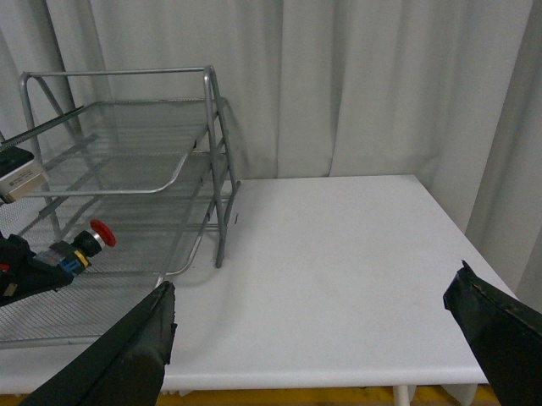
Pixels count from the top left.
What is the distance between the camera and the spot at pixel x=504, y=240?
=> 0.680 metres
How far does the camera sit from the spot at pixel x=384, y=299?
=> 0.449 metres
Let me check the distance from the spot at pixel x=368, y=232 to the spot at pixel x=259, y=109.
=> 0.315 metres
Give me the range from the camera to the spot at pixel x=368, y=232.
=> 0.584 metres
